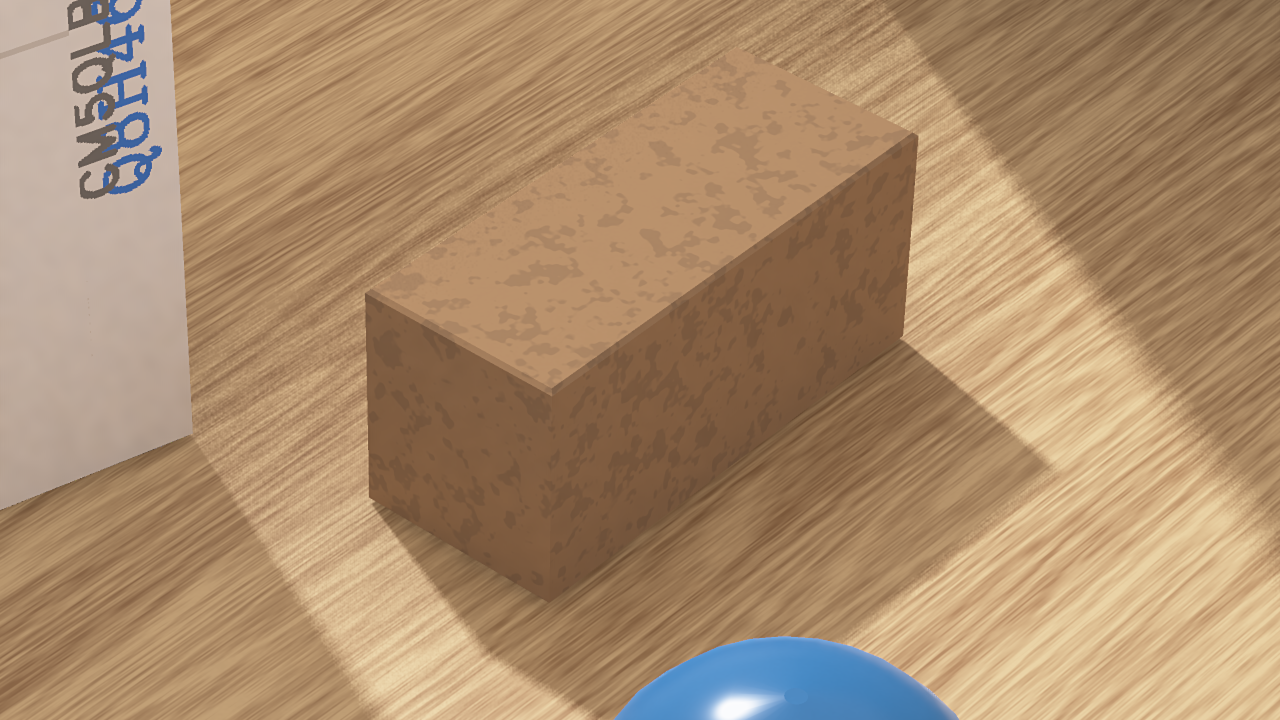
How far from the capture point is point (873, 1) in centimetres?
88.6

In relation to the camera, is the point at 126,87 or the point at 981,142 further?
the point at 981,142

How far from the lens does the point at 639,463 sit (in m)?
0.74

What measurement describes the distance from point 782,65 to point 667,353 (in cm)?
14.8

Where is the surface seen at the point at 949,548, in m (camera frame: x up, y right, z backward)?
(-0.033, 0.054, -0.752)

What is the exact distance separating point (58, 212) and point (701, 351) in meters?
0.11

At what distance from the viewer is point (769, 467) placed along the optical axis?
0.77 metres

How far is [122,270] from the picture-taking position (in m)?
0.74

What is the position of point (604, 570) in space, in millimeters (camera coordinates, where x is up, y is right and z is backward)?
(-36, -6, -745)

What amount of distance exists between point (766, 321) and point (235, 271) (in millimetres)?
112

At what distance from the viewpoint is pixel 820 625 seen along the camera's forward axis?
2.413 feet

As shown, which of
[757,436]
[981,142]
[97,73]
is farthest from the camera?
[981,142]

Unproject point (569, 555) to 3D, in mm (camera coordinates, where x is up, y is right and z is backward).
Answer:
(-33, -12, -736)

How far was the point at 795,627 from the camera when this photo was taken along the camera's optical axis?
0.73 metres

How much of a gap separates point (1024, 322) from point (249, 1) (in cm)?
18.2

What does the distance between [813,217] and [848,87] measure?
0.11 meters

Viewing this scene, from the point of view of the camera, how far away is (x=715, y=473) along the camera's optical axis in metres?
0.76

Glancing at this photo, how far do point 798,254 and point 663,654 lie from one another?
76 mm

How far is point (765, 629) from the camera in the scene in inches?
28.91

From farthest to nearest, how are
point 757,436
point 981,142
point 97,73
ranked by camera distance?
1. point 981,142
2. point 757,436
3. point 97,73

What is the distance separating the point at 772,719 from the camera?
2.034 feet

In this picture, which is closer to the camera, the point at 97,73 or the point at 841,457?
the point at 97,73

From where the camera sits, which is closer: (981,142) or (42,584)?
(42,584)
